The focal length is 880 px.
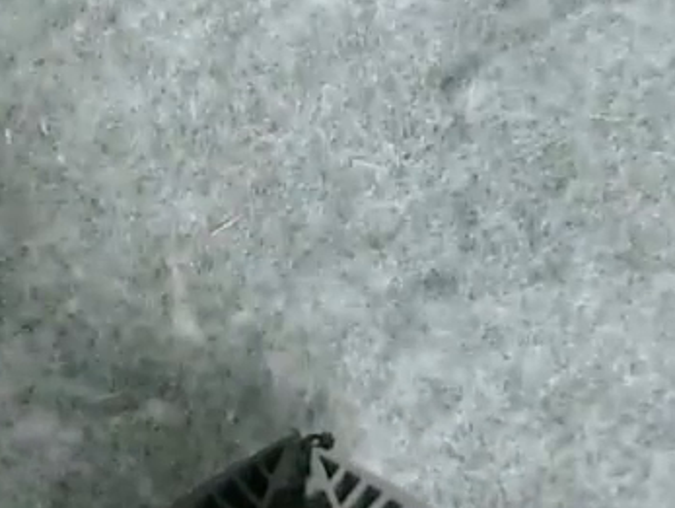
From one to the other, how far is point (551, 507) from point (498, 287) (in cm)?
3.4

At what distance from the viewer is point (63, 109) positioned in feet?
0.481

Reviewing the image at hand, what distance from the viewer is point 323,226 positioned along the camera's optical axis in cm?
13.9

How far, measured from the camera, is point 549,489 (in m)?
0.129

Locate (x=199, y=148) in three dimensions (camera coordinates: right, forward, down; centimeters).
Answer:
(-2.2, 14.3, -1.7)

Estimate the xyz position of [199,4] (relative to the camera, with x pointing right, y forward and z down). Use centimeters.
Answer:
(-2.2, 14.6, -4.0)

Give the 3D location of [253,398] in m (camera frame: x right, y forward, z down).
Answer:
(-0.013, 0.136, 0.023)

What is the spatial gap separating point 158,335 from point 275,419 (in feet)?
0.076

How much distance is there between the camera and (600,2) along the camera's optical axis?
0.138m

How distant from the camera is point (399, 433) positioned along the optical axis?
0.133m

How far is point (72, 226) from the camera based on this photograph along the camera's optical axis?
0.471 feet

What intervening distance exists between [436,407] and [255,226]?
0.040 meters

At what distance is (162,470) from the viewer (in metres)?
0.137

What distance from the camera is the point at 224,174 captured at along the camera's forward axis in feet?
0.465

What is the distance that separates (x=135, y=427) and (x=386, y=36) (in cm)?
7.3

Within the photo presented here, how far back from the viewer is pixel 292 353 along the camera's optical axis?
13.7 centimetres

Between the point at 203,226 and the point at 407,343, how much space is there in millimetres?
38

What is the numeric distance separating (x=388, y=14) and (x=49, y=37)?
5.6cm
